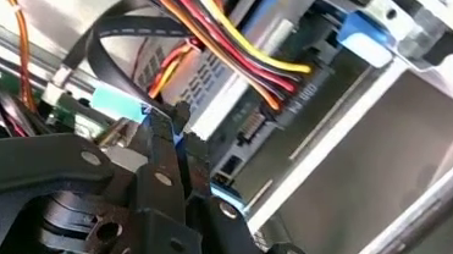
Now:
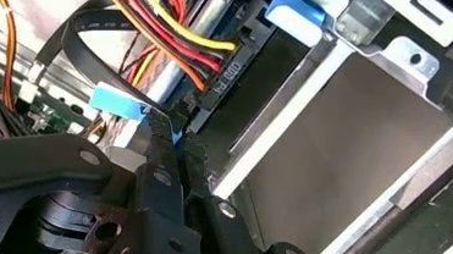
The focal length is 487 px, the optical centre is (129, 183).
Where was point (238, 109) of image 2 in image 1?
[300, 121]
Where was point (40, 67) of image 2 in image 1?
[67, 72]
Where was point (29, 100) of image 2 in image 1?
[53, 103]
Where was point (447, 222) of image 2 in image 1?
out of view
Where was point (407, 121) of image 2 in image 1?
[427, 115]
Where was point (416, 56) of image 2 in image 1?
out of view
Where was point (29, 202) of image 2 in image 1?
on the gripper
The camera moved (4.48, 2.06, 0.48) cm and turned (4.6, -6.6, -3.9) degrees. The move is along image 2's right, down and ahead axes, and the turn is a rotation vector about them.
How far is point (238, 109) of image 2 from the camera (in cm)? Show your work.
In image 1: (300, 121)
Lens distortion: small
With the camera's turn undone = (300, 121) rotated by (-4.6, 6.6, 3.9) degrees = (367, 173)
Shift in x = 367 - 238 = 129 px
Pixels from centre = 367 - 129 = 238 px
Depth = (focal length × move right - pixels from centre × move ahead) / shift = (487 × 4.48 - 238 × 0.48) / 129 = (2181.76 - 114.24) / 129 = 2067.52 / 129 = 16.0 cm
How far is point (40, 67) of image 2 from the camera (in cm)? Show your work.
In image 1: (67, 72)
Lens distortion: small
With the camera's turn undone = (67, 72) rotated by (-4.6, 6.6, 3.9) degrees = (130, 111)
Shift in x = 130 - 40 = 90 px
Pixels from centre = 130 - 129 = 1 px
Depth = (focal length × move right - pixels from centre × move ahead) / shift = (487 × 4.48 - 1 × 0.48) / 90 = (2181.76 - 0.48) / 90 = 2181.28 / 90 = 24.2 cm
